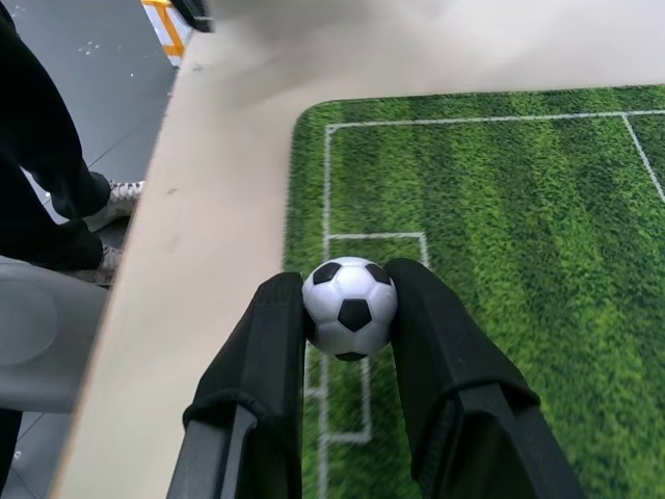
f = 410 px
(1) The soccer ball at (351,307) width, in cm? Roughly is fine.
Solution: 2 cm.
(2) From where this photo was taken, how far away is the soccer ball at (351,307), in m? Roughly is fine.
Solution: 0.08 m.
